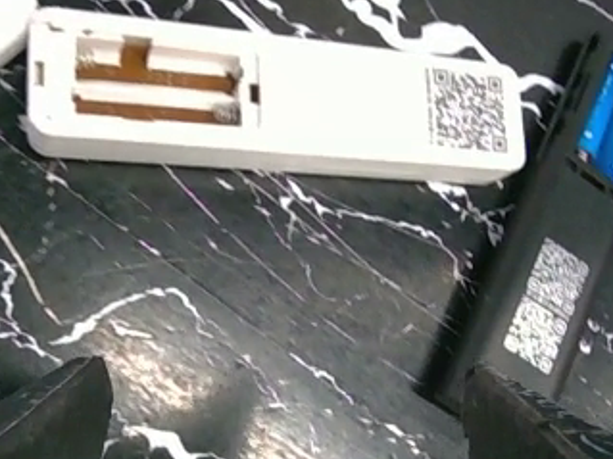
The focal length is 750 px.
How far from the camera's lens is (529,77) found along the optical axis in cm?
27.5

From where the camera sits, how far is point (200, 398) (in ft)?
0.687

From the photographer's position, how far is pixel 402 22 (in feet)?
0.855

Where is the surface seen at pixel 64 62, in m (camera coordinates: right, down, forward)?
(-0.063, -0.043, 0.197)

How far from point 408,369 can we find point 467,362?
1.9 cm

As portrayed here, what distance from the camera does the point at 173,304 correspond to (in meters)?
0.212

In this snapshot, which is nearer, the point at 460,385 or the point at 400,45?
the point at 460,385

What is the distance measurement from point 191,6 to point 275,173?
0.189 ft

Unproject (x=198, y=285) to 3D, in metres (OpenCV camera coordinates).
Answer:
(-0.031, 0.016, 0.216)

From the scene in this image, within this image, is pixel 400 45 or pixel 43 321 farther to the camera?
pixel 400 45

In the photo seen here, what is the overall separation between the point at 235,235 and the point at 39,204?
0.056m

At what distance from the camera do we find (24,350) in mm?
196

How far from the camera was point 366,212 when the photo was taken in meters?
0.240

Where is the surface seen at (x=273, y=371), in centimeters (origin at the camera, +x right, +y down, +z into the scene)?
(-1.0, 4.2, 21.9)

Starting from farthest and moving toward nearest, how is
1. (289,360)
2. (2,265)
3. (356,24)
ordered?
(356,24) > (289,360) > (2,265)

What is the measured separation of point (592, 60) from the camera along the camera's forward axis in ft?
0.901

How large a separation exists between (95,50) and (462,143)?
0.110 meters

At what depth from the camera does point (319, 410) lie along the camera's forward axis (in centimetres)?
22.1

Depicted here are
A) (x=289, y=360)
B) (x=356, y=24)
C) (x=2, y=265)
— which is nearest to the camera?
(x=2, y=265)

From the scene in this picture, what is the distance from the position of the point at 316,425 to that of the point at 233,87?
0.332 feet

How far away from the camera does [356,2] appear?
0.256m

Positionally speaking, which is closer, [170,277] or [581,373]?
[170,277]
